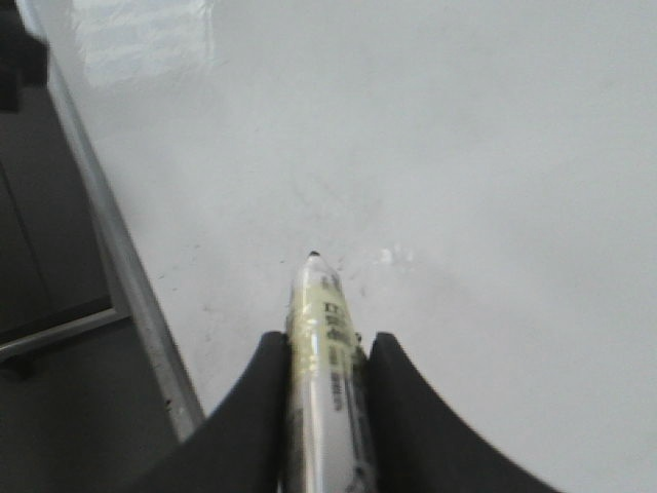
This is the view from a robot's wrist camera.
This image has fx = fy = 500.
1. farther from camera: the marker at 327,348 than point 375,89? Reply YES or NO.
NO
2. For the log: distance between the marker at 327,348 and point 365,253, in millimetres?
It's about 148 mm.
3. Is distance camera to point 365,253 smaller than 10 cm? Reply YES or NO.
NO
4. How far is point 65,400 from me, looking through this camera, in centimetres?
Close to 113.2 cm.
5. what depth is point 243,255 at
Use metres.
Point 243,255 sits about 0.292 m away.
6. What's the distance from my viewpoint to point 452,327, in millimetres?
About 216 mm from the camera.
